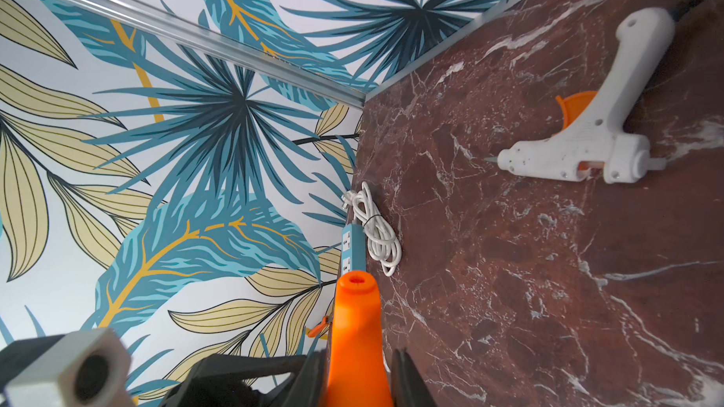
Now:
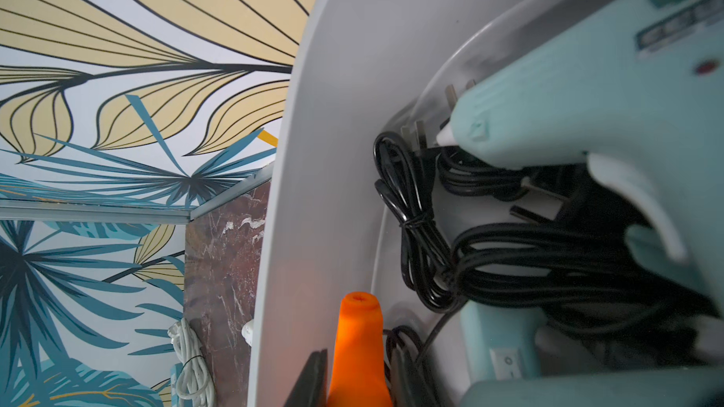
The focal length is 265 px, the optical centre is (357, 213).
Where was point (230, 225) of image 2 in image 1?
[457, 67]
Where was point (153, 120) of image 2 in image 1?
out of view
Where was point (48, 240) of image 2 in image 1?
[261, 92]
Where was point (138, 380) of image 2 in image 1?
[306, 238]
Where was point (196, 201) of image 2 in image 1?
[386, 72]
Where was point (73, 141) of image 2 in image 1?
out of view
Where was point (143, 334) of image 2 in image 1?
[313, 200]
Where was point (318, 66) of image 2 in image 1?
out of view
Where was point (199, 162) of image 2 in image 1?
out of view
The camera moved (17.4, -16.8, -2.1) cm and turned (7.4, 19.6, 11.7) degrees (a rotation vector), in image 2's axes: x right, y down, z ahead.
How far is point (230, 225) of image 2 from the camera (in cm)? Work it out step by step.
Same point in image 1: (457, 67)
Lens distortion: small, but non-square pixels can throw off triangulation
Estimated depth ≈ 43.0 cm
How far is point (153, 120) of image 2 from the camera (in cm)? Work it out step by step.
Same point in image 1: out of view, so can't triangulate
Estimated depth ≈ 26.4 cm
